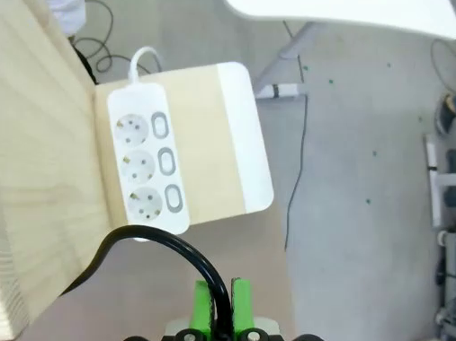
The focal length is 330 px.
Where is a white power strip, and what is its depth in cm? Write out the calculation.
Pixel: (140, 126)
Opposite edges: (117, 165), (176, 154)
Size in pixels = sqrt((176 - 117)^2 + (165 - 154)^2) = 60 px
Real size: about 6.8 cm
Depth = focal length * real size / size in pixels = 330 * 6.8 / 60 = 37.4 cm
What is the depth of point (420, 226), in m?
1.551
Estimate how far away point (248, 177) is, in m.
0.411
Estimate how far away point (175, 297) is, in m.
0.457
